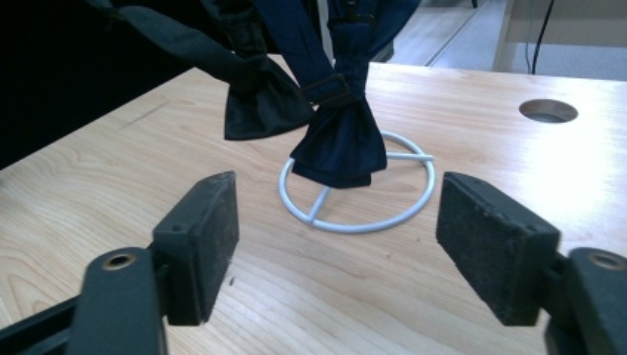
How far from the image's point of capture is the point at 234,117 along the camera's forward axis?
6.24 inches

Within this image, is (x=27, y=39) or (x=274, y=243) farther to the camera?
(x=27, y=39)

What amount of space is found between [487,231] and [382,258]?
0.147 m

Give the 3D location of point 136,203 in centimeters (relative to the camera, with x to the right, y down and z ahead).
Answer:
(-16.9, 2.5, 30.7)

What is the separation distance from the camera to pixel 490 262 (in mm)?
78

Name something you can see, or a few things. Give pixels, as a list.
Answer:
- navy bow tie (340, 145)
- black bow tie (263, 101)

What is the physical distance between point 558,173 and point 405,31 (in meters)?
2.473

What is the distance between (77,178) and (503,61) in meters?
1.490

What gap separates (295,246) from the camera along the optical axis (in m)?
0.238

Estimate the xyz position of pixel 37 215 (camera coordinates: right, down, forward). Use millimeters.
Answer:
(-273, 38, 316)

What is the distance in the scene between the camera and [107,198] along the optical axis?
0.320m

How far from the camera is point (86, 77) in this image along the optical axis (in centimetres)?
77.0

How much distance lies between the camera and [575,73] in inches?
61.90

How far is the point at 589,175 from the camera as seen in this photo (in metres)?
0.247

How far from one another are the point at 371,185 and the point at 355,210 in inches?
1.25

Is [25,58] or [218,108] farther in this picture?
[25,58]

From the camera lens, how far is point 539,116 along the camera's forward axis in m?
0.337
